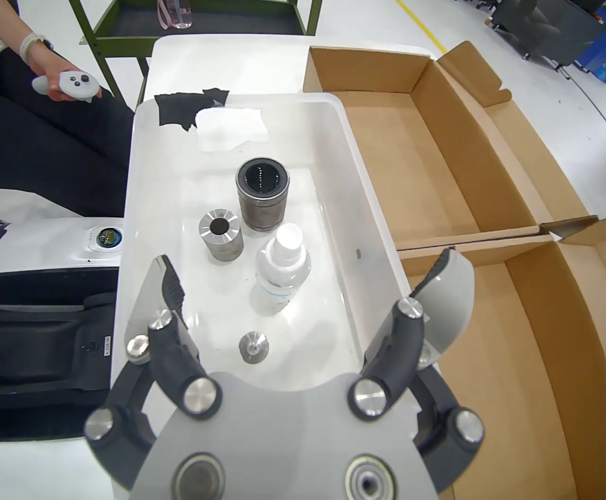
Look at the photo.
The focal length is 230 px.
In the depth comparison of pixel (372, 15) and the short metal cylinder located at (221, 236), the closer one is the short metal cylinder located at (221, 236).
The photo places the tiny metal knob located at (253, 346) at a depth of 17.6 cm.
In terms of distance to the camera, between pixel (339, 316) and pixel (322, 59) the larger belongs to pixel (322, 59).
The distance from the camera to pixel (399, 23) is 178.4 cm.
